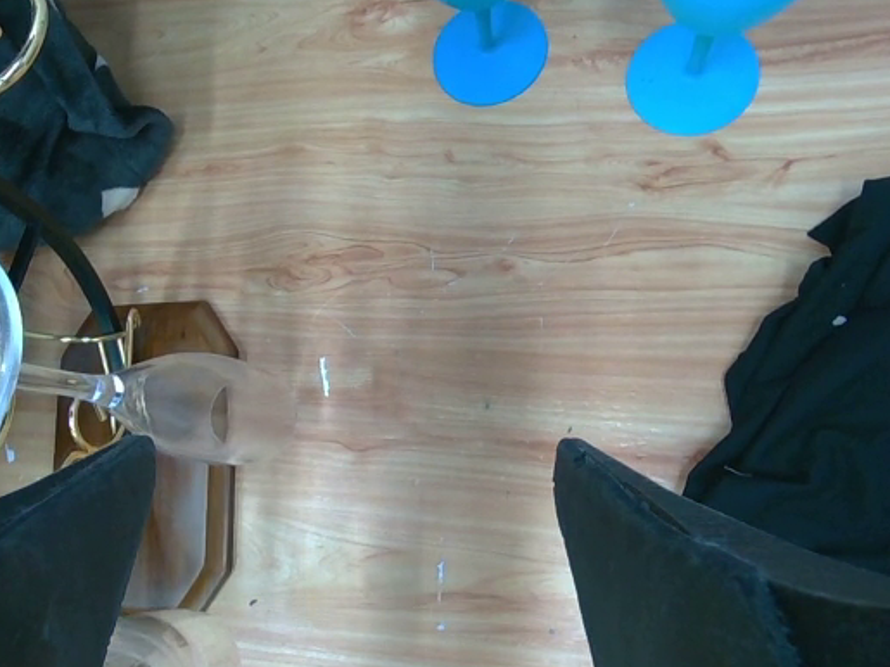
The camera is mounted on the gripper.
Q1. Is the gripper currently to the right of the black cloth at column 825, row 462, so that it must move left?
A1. No.

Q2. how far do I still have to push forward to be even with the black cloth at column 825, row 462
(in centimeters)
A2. 9.7

